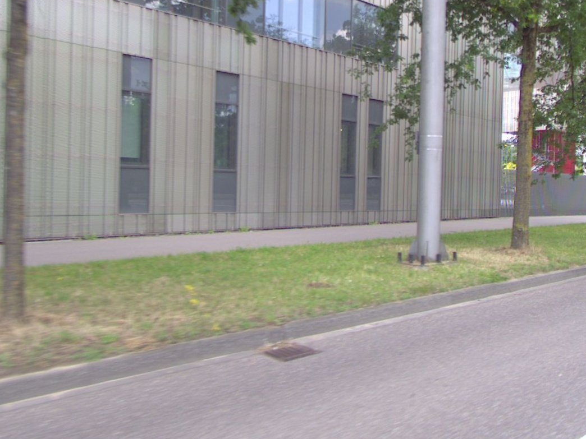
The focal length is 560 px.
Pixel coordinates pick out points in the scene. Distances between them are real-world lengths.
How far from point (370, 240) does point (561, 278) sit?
4.69 meters

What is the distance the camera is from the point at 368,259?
34.0ft

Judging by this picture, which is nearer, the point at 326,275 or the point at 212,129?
the point at 326,275

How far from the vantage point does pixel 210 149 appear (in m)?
14.6

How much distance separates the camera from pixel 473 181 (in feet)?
75.2

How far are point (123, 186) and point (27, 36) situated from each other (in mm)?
8056

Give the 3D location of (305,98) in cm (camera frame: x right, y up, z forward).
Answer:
(39, 353, 1671)

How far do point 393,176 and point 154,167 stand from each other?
9.06 meters

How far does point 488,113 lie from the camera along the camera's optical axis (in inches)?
920

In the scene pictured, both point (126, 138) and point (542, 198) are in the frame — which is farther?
point (542, 198)

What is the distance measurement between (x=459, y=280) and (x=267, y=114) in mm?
8965

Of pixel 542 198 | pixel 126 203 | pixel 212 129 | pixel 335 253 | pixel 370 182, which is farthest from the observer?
pixel 542 198

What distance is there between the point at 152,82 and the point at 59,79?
2.21m

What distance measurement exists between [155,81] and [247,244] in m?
4.64

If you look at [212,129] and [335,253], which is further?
[212,129]

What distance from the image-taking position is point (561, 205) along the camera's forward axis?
28.2 metres

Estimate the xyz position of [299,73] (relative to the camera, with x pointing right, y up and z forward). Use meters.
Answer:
(0.20, 4.23, 16.53)

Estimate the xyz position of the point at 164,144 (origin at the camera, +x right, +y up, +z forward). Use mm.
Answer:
(-3198, 1797, 13812)

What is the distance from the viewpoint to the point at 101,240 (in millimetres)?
12240

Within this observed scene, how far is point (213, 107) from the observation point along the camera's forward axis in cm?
1660

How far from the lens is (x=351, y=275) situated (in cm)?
845

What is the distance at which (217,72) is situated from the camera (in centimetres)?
1469

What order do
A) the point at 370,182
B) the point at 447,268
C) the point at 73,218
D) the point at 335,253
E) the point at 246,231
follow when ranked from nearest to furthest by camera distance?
the point at 447,268, the point at 335,253, the point at 73,218, the point at 246,231, the point at 370,182
